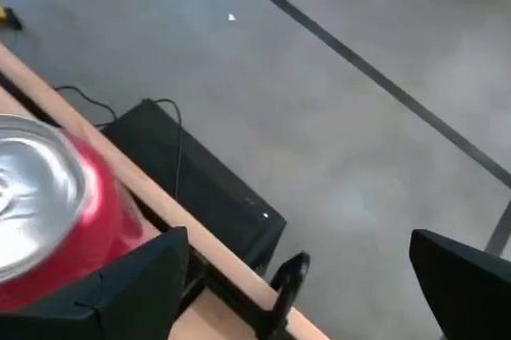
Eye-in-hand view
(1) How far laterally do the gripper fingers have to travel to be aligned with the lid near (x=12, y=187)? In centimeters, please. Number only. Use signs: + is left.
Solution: +8.9
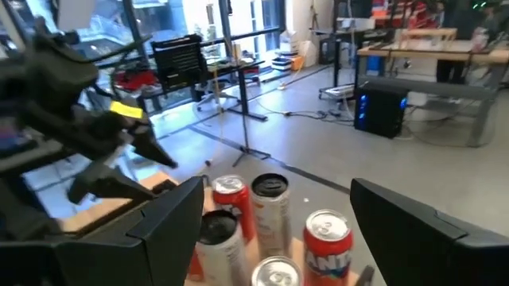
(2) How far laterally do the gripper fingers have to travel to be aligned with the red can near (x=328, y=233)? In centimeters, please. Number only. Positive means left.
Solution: -7.5
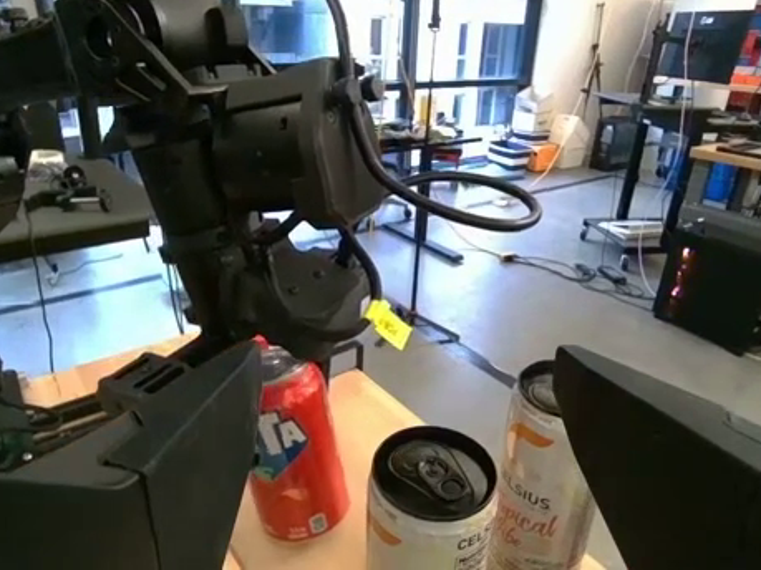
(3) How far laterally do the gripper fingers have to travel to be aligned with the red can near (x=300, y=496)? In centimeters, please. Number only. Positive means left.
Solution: +5.8
